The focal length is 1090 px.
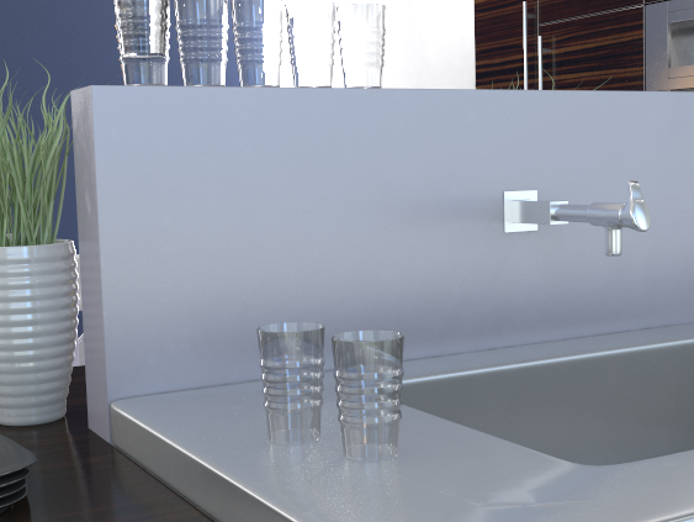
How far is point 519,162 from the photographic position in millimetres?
1660

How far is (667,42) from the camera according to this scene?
500 centimetres

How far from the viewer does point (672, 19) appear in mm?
4966

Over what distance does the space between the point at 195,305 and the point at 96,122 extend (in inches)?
10.4

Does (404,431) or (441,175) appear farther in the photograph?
(441,175)

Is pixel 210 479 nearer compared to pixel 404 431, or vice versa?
pixel 210 479

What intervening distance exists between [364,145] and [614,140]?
1.51 feet

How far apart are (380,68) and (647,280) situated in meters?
0.59

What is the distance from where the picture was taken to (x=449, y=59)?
671 centimetres

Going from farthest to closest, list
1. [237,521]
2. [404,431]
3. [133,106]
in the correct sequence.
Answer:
[133,106]
[404,431]
[237,521]

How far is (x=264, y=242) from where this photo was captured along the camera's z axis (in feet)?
4.82

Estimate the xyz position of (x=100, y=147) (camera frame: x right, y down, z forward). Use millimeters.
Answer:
(-303, -140, 1357)

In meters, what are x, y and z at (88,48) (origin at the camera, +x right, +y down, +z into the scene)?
(-1.81, -1.48, 7.70)

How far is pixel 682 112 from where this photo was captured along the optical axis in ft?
5.94

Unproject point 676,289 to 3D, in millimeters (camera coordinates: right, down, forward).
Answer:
(556, 48, 1831)

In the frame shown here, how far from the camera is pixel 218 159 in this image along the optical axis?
1430mm

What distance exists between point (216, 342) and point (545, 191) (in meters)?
0.58

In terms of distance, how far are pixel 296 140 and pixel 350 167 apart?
0.09 meters

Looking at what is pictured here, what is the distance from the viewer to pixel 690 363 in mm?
1710

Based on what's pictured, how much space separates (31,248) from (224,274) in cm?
26

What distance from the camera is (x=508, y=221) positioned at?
65.1 inches

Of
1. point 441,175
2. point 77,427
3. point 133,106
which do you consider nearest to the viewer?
point 133,106

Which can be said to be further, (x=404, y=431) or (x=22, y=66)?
(x=22, y=66)
